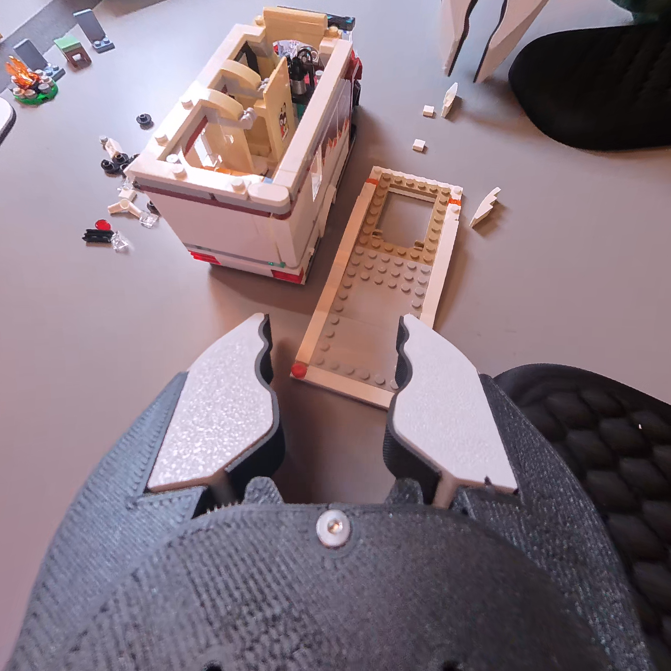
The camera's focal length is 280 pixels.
Operator: How far is point column 515, row 384 from me, looking through this camera in cm?
Robot: 13.2 cm
Operator: whats closer to the camera point column 477, row 247 or point column 365, row 398
Robot: Point column 365, row 398
Operator: How long would a straight line from point column 37, row 504 to point column 507, row 383 be in cm?
Robot: 22.2 cm
Operator: distance from point column 343, row 419 to point column 515, row 384 in cm?
Robot: 8.3 cm
Operator: how far point column 477, row 247 from point column 132, row 258
Answer in cm.
Robot: 21.7 cm
Operator: Distance of point column 507, row 383 from the lens in cm?
Robot: 13.4 cm
Operator: What's the z-distance of point column 343, row 419 from the camera in cm?
Robot: 14.1 cm
